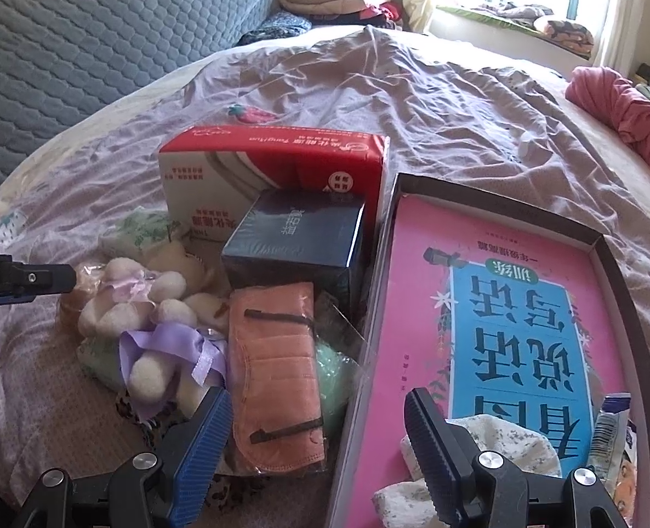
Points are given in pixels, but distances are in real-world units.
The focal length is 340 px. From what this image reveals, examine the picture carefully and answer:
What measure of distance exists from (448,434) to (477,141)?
468 mm

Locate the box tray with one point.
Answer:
(627, 308)

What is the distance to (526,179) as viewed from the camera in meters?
0.324

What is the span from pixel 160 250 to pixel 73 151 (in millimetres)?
399

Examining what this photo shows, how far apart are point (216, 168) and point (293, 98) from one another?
0.352m

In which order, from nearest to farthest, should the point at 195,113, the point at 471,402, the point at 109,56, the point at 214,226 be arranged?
the point at 471,402 → the point at 214,226 → the point at 195,113 → the point at 109,56

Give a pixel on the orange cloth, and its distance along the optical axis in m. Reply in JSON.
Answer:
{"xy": [275, 374], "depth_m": 0.142}

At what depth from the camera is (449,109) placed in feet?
1.673

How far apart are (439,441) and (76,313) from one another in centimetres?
23.2

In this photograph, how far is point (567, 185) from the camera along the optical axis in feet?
1.126

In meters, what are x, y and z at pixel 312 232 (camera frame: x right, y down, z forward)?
(-0.007, -0.018, 0.193)

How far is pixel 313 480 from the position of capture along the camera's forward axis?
0.144m

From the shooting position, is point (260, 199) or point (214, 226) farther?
point (214, 226)

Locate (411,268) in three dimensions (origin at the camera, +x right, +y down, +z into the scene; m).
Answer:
(0.063, 0.003, 0.244)

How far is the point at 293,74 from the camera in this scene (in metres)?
0.566

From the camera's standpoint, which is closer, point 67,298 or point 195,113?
point 67,298

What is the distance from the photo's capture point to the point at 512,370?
0.187 meters

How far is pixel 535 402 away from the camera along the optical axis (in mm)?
171

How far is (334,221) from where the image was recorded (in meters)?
0.200
